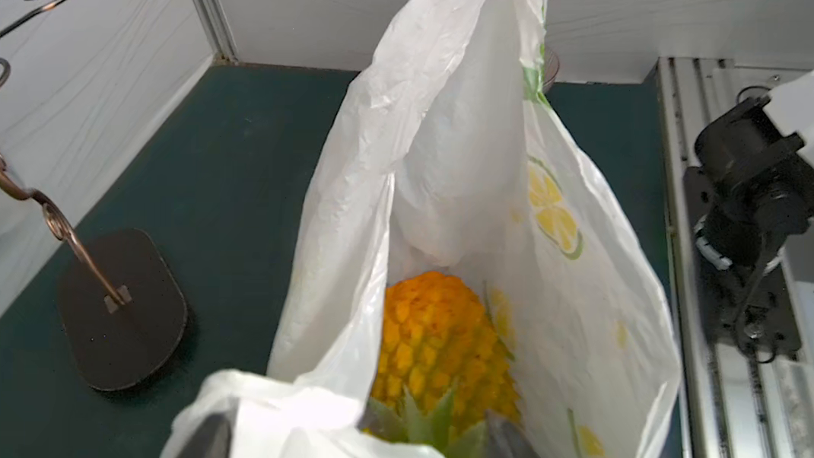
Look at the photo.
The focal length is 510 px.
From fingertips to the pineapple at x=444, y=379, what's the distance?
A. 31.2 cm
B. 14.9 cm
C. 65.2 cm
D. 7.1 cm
A
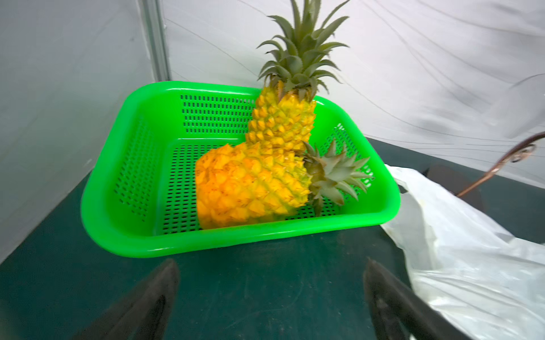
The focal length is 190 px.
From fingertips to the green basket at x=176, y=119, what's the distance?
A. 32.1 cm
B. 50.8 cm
A
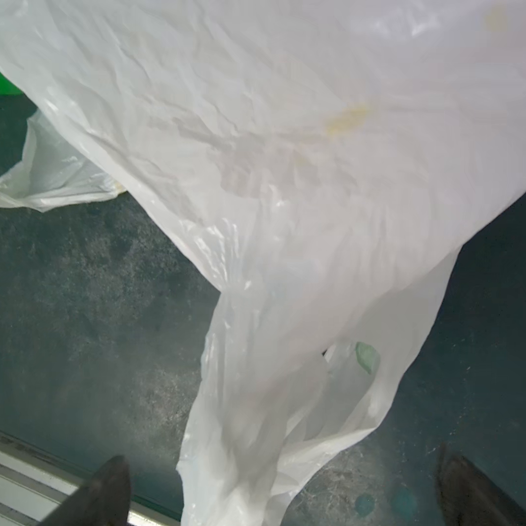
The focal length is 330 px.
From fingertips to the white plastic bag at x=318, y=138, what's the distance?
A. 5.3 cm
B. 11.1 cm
B
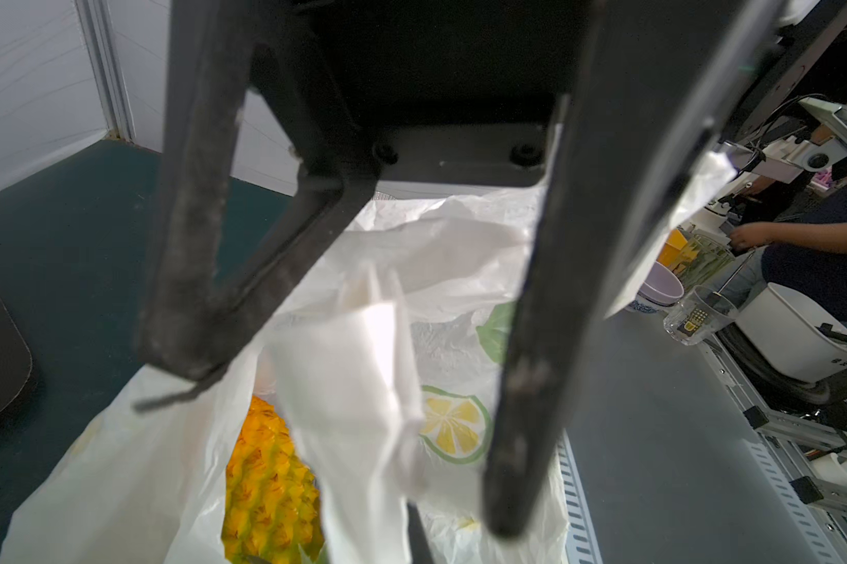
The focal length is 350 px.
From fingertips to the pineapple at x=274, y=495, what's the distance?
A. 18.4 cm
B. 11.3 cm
A
